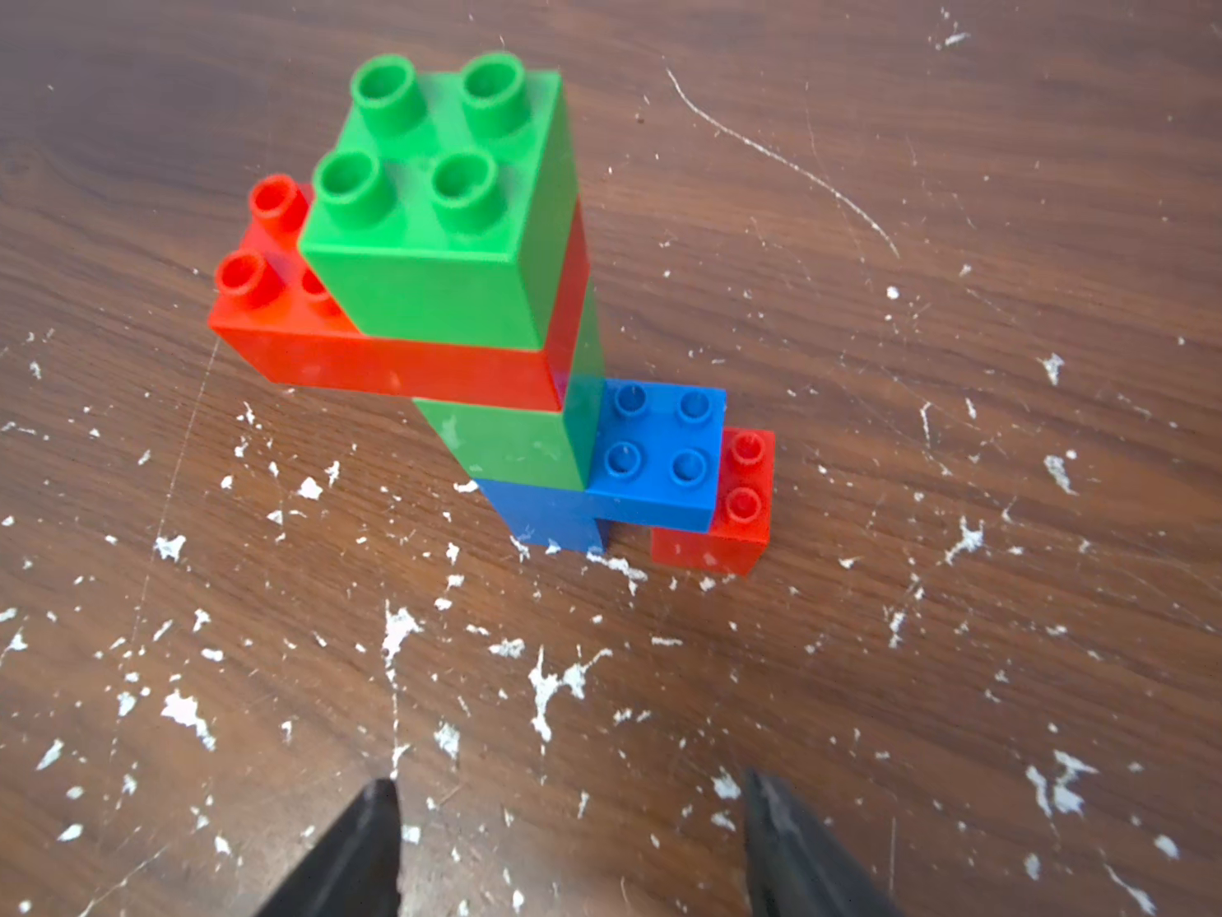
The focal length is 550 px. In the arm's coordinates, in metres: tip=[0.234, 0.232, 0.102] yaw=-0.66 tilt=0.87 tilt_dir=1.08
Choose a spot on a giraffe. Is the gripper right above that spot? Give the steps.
Giraffe: at (465, 257)
Spot straight below the gripper: (608, 785)
Gap right in the picture ≈ -0.002 m
Gap up in the picture ≈ 0.065 m
Picture right, in the arm's axes = (cos(yaw), sin(yaw)) = (cos(-0.66), sin(-0.66)) = (0.790, -0.613)
Picture up, in the arm's axes = (-sin(yaw), cos(yaw)) = (0.613, 0.790)
Move = gap right · picture right + gap up · picture up = -0.002 · (0.790, -0.613) + 0.065 · (0.613, 0.790) = (0.038, 0.053) m
Target = tip + move = (0.234, 0.232) + (0.038, 0.053) = (0.272, 0.285) m
Distance to move = √(0.038² + 0.053²) = 0.065 m
Lined up (within 0.02 m)? 0.065 ≥ 0.02, so no
